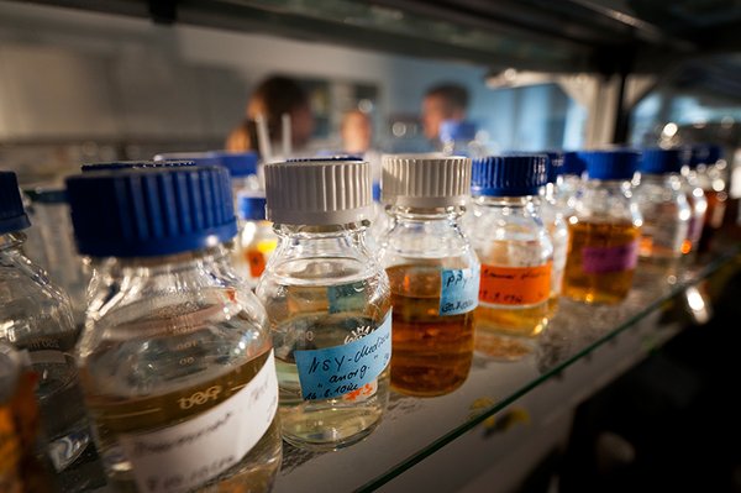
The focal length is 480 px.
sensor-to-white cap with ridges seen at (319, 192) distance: 0.210 m
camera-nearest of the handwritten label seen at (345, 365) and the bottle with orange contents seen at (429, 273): The handwritten label
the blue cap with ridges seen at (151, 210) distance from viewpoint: 0.168 m
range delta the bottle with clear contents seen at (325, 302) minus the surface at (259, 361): 0.047 m
